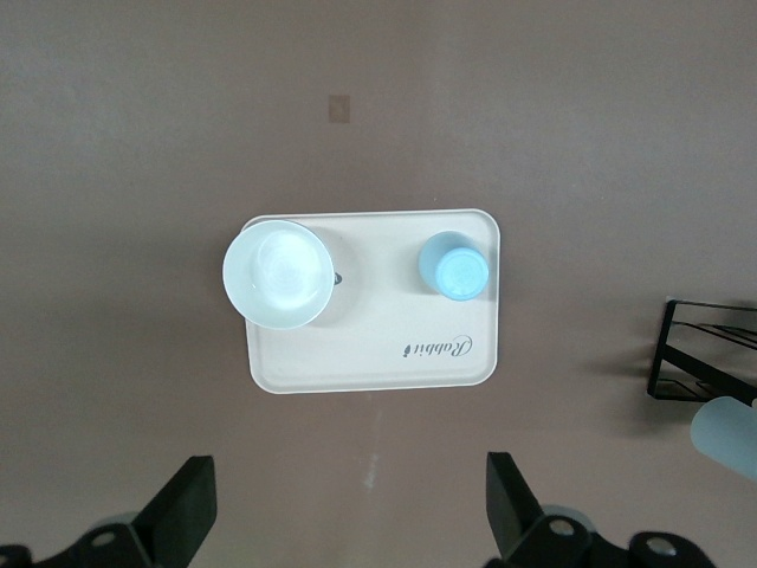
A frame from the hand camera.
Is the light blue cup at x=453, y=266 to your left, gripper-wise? No.
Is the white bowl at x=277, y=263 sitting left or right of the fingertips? Left, I think.
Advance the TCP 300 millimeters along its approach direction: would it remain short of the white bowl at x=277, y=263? Yes.
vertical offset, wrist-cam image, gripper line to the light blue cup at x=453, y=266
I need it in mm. Estimate: 59 millimeters up.
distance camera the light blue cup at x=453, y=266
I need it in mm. Roughly 452 millimeters from the viewpoint.
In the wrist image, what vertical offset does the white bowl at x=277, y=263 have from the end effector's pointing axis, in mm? Estimate: 60 millimeters up.
